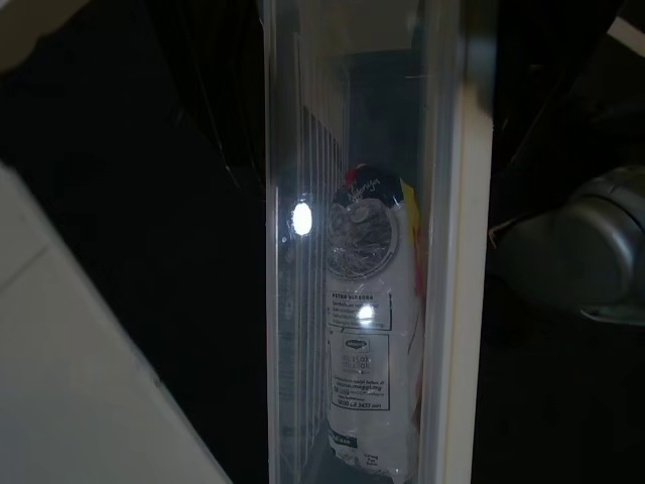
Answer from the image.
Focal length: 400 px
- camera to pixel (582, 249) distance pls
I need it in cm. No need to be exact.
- 25 centimeters
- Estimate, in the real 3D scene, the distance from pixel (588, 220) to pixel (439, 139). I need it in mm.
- 202 millimeters
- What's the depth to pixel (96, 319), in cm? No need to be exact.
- 60 centimeters
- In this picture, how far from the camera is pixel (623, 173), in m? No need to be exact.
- 0.22 meters
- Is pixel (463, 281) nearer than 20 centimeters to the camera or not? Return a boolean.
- true
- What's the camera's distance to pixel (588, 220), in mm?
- 238 millimeters
